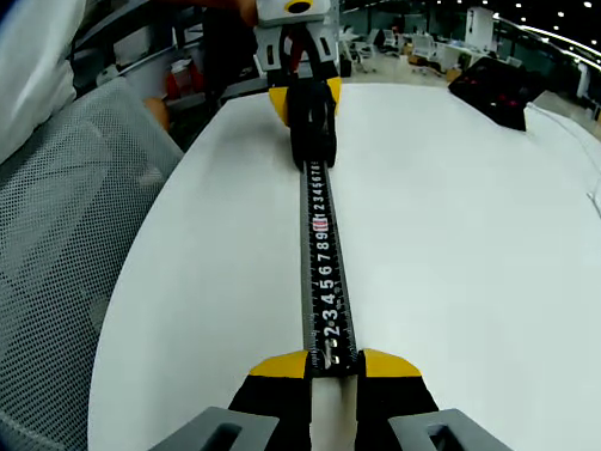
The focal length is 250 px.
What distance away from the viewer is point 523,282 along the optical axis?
13.0 centimetres

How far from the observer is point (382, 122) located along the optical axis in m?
0.332

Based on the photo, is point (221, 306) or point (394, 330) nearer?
point (394, 330)

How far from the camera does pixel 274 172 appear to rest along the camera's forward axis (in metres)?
0.262

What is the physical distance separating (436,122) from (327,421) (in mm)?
399

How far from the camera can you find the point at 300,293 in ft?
0.517

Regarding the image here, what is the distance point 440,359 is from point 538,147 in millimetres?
416

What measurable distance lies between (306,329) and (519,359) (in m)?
0.137

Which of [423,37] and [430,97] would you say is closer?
[430,97]

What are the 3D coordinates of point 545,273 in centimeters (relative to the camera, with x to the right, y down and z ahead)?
(19.5, 4.0, 12.9)

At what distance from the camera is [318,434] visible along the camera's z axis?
9.4 cm

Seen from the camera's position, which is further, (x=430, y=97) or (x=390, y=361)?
(x=430, y=97)

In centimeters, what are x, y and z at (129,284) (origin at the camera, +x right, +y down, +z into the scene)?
(-14.8, 4.9, 17.7)

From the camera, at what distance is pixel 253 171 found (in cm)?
27.0

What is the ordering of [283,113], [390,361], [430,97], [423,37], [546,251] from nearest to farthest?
[390,361] → [546,251] → [283,113] → [430,97] → [423,37]

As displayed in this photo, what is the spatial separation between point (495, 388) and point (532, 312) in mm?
65

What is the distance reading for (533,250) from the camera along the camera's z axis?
147 mm

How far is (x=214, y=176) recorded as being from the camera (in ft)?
0.900

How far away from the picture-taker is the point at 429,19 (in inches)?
139.42

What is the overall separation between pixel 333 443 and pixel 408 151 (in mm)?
287

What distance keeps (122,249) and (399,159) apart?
12.81 inches

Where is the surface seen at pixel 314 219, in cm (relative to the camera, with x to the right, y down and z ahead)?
(1.0, -0.4, 18.6)

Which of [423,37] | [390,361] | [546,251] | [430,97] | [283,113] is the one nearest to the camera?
[390,361]
